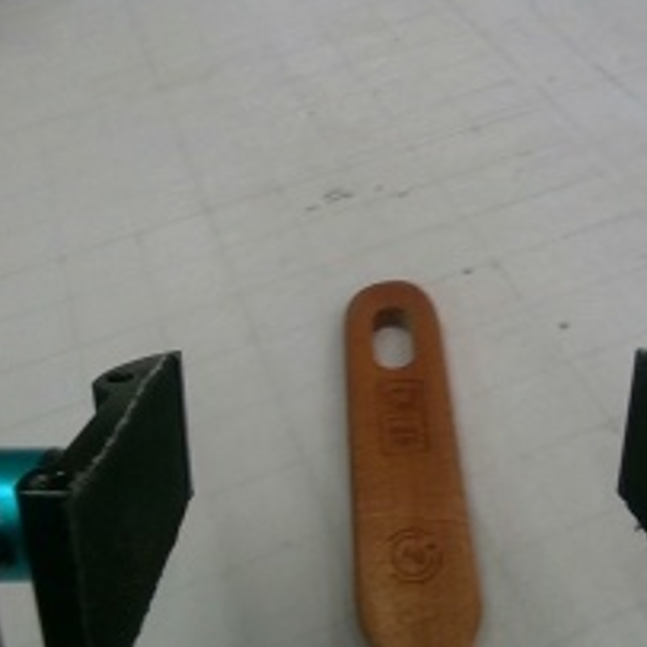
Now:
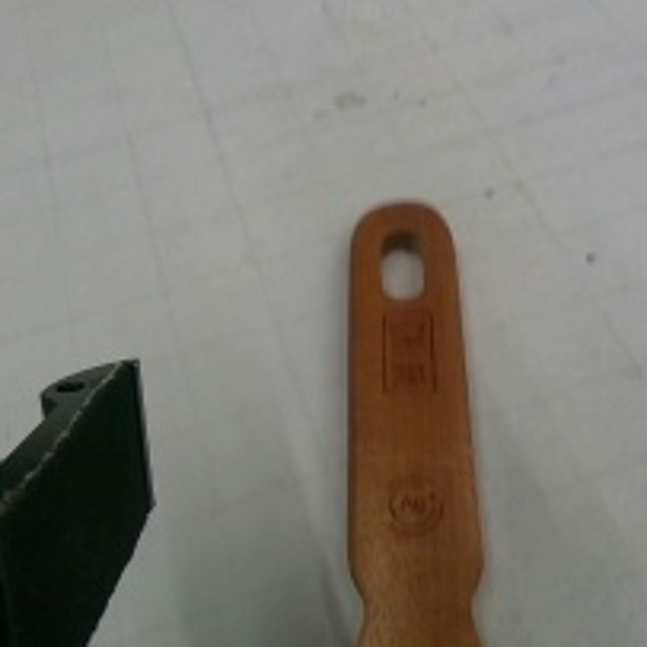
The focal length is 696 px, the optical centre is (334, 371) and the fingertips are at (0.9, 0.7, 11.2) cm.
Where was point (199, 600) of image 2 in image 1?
out of view
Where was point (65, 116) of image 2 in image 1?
[78, 217]
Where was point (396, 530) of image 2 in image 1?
[399, 580]
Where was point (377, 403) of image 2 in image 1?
[376, 463]
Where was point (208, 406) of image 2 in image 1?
[217, 475]
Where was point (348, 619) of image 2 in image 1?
out of view
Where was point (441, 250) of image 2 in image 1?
[427, 322]
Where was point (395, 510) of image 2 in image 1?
[397, 562]
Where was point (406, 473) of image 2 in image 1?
[405, 526]
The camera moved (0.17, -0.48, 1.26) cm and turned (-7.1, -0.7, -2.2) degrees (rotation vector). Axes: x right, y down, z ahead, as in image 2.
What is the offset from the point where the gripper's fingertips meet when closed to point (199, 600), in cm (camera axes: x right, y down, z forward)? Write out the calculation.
In image 1: out of view, so can't triangulate
Estimated depth ≈ 13.1 cm
Right of the camera = (x - centre x) * depth / focal length = (199 - 334) * 13.1 / 696 = -2.5 cm
Down from the camera = (y - centre y) * depth / focal length = (600 - 371) * 13.1 / 696 = 4.3 cm
Offset = (right, down, depth) - fingertips = (-2.5, 4.3, 13.1) - (0.9, 0.7, 11.2) = (-3.4, 3.6, 1.9) cm
Would closing now pinch that exact spot? no
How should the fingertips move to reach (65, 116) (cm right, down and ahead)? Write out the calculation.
In image 1: (78, 217)
Lens distortion: small
Without the rotation = (78, 217) rotated by (7.1, 0.7, 2.2) degrees = (86, 114)
Disparity in x = 86 - 65 = 21 px
Pixels from centre = 86 - 334 = -248 px
Depth = (focal length * move right - pixels from centre * move ahead) / disparity = (696 * 0.17 - (-248) * 1.26) / 21 = (118.32 - (-312.48)) / 21 = 430.8 / 21 = 20.5 cm
Right of the camera = (x - centre x) * depth / focal length = (65 - 334) * 20.5 / 696 = -7.9 cm
Down from the camera = (y - centre y) * depth / focal length = (116 - 371) * 20.5 / 696 = -7.5 cm
Offset = (right, down, depth) - fingertips = (-7.9, -7.5, 20.5) - (0.9, 0.7, 11.2) = (-8.8, -8.2, 9.3) cm
Would closing now pinch that exact spot? no
